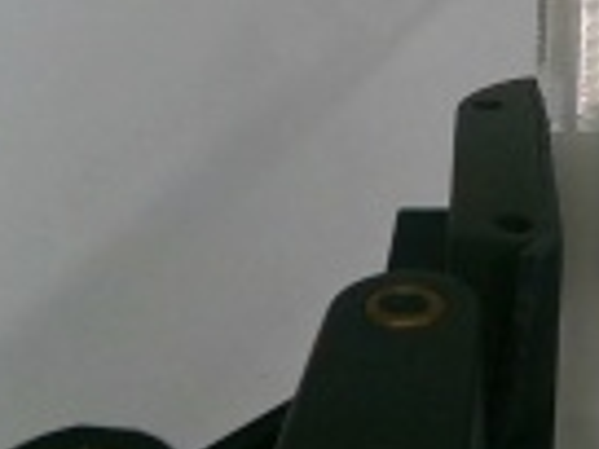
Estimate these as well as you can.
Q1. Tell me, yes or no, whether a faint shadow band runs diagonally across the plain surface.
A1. Yes, a faint shadow band runs diagonally across the surface.

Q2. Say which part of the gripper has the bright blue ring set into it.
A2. The ring is brass-coloured, not blue.

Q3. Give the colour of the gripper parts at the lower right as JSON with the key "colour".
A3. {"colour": "black"}

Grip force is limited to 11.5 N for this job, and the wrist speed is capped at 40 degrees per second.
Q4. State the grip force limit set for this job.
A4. The grip force limit is 11.5 N.

Q5. Distance, the point at (x=314, y=437) to the point at (x=341, y=15) in centimetres? Answer in JSON.
A5. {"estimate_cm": 16.2}

